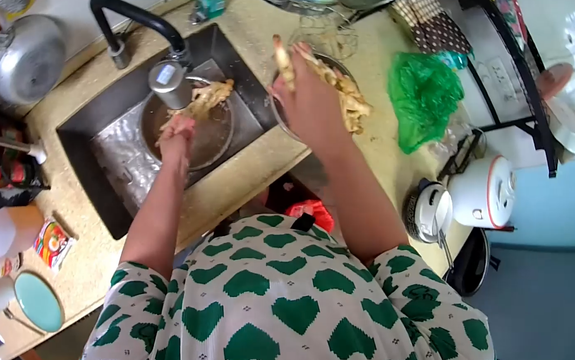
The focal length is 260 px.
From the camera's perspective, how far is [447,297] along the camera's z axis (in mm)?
230

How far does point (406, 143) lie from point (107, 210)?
1.481 m

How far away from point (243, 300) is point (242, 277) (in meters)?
0.038

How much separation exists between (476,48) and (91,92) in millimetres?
1236

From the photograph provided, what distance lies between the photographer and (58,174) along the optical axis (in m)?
0.460

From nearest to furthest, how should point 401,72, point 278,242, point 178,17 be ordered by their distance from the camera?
point 278,242 < point 178,17 < point 401,72

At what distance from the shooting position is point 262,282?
0.871 ft

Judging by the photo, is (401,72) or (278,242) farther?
(401,72)

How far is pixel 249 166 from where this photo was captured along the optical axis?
62.3cm

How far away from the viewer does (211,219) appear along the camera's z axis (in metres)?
0.595

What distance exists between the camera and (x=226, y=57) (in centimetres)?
76.1

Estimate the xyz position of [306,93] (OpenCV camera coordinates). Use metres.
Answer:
(0.025, -0.107, 0.307)

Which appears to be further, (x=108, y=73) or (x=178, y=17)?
(x=178, y=17)

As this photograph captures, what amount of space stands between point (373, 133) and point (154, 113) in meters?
0.670

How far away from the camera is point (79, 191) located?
481 millimetres

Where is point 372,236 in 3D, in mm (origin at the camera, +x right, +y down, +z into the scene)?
(131, 89, 377)

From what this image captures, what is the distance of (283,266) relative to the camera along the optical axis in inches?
11.76

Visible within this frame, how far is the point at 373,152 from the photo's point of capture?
0.744 meters

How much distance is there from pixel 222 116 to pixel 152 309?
61.1cm

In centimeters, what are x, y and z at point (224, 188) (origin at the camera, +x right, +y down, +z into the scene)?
(-14.7, 2.2, 59.3)

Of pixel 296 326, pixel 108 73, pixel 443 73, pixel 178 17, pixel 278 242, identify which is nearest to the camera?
pixel 296 326

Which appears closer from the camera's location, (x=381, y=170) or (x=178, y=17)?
(x=178, y=17)

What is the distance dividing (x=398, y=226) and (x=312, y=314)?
0.215 meters
